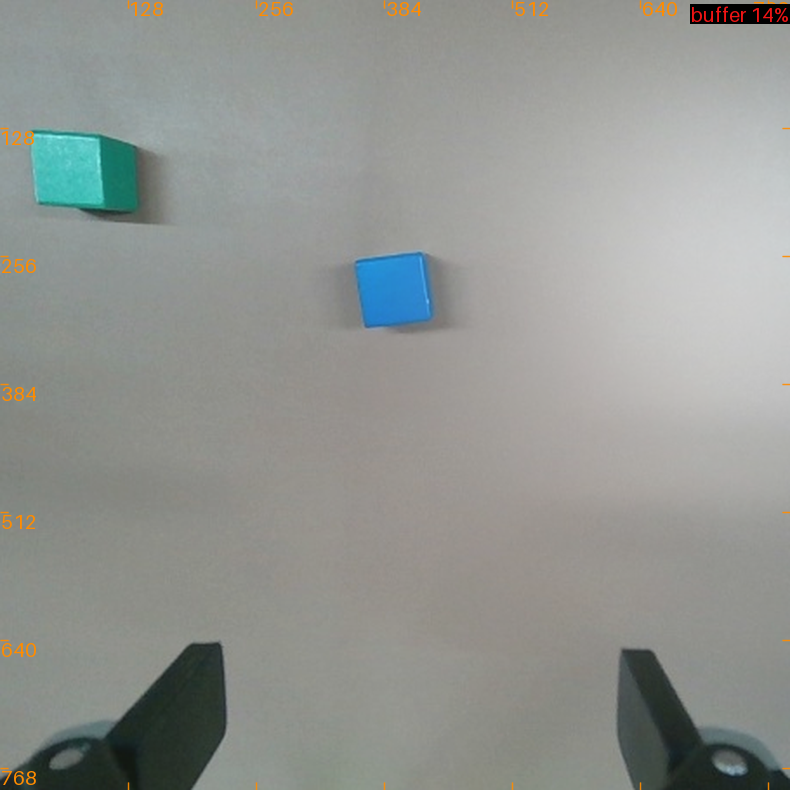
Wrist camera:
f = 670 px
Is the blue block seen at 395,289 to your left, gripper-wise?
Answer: Yes.
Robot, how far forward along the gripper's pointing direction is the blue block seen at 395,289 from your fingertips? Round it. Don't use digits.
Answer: Thirty-four centimetres.
